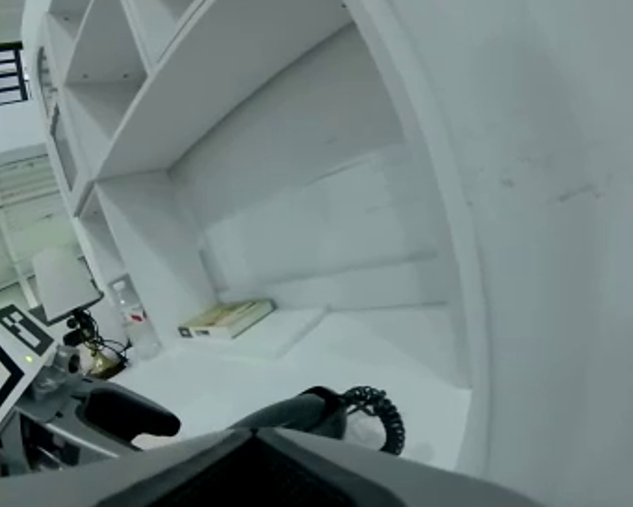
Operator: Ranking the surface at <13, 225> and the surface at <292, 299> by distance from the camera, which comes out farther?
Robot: surface at <13, 225>
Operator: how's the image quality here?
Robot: Soft, low-res, washed-out with a greenish tint
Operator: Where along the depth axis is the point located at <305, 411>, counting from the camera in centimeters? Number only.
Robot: 19.7
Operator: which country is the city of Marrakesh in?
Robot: Marrakesh is in Morocco.
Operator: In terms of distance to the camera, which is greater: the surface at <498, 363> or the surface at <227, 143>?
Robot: surface at <227, 143>
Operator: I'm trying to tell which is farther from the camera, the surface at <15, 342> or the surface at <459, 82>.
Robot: surface at <459, 82>
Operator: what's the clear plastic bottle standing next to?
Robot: It's next to the lamp, by the white upright panel of the shelving unit.
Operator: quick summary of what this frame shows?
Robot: A tilted wide-angle view of a white desk and shelving unit with a book, a clear bottle, a lamp and a black coiled item, with gripper parts at the bottom.
